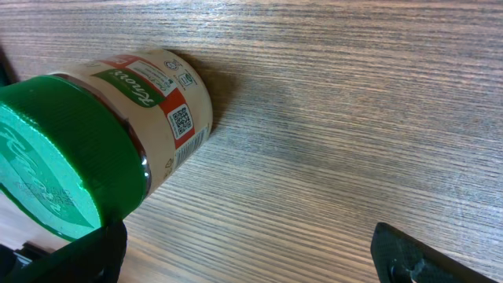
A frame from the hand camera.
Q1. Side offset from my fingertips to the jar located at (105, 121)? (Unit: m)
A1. Best guess: 0.049m to the left.

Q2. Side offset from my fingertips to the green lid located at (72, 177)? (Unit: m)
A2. Best guess: 0.056m to the left.

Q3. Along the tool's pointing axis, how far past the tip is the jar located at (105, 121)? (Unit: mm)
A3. Close to 10mm.

